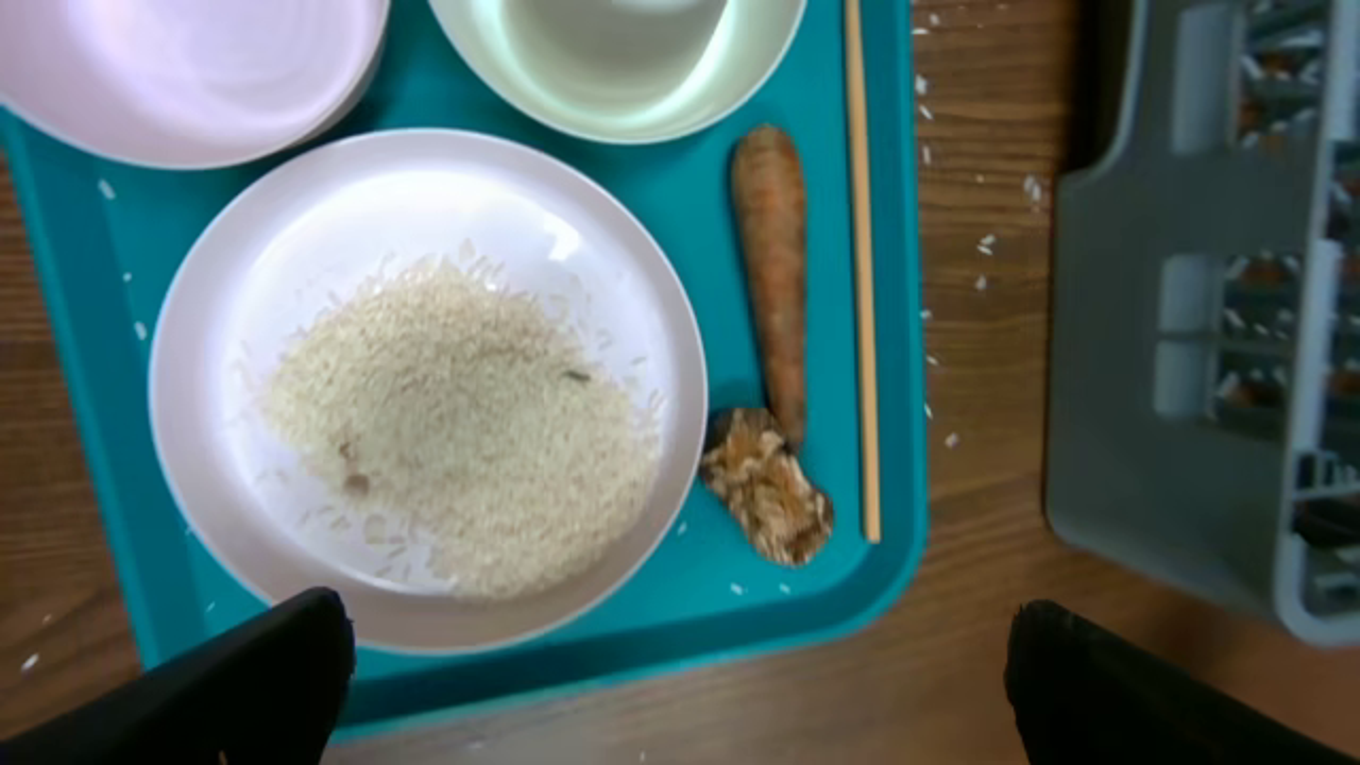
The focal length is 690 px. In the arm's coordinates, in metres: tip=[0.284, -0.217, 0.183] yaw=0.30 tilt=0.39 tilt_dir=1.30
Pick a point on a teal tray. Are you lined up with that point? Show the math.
Teal tray: pixel (676, 623)
Where the gripper would land: (580, 412)
Error right in the image ≈ 0.040 m
Error up in the image ≈ -0.093 m
Image right, in the arm's axes = (cos(yaw), sin(yaw)) = (cos(0.30), sin(0.30)) = (0.955, 0.296)
Image up, in the arm's axes = (-sin(yaw), cos(yaw)) = (-0.296, 0.955)
Move = error right × image right + error up × image up = 0.040 × (0.955, 0.296) + (-0.093) × (-0.296, 0.955) = (0.066, -0.077) m
New position = tip + move = (0.284, -0.217) + (0.066, -0.077) = (0.350, -0.294) m
Distance to move = √(0.066² + (-0.077)²) = 0.101 m
Lined up (within 0.02 m)? 0.101 ≥ 0.02, so no
